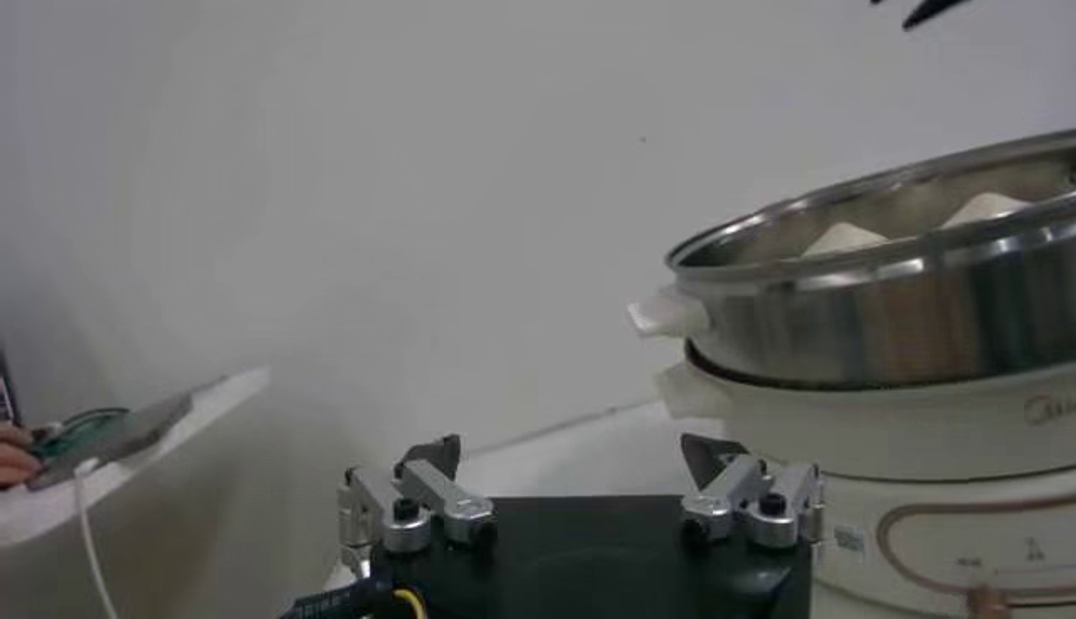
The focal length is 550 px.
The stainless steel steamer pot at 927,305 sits 24.5 cm from the camera.
